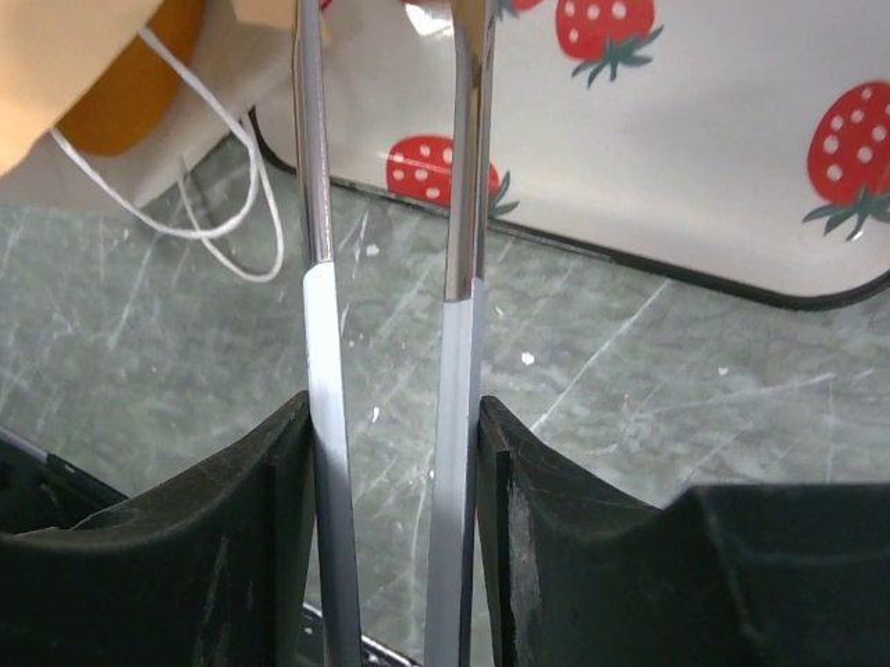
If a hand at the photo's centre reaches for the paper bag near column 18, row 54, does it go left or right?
left
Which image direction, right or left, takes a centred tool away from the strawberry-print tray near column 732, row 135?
left
